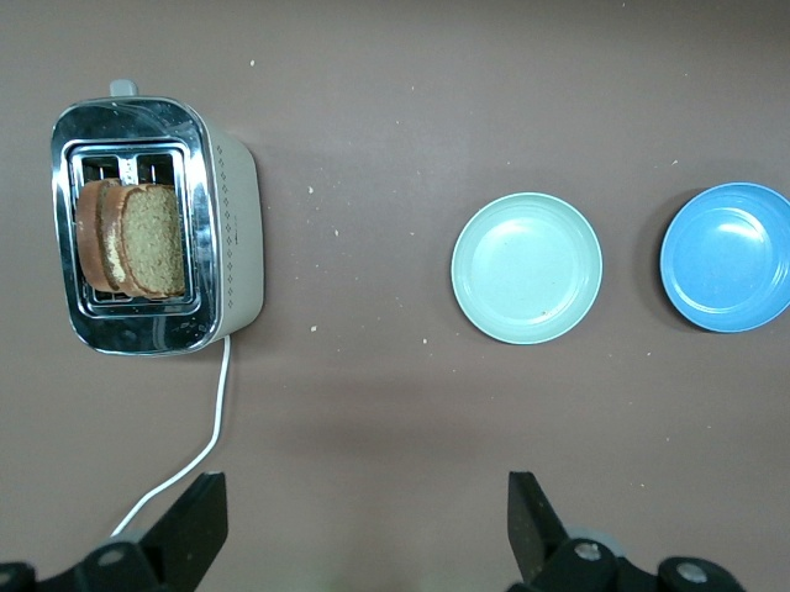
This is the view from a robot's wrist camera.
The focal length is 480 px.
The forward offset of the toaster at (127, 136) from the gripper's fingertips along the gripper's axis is 0.300m.
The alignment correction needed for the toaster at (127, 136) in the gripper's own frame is 0.245m left and 0.192m up.
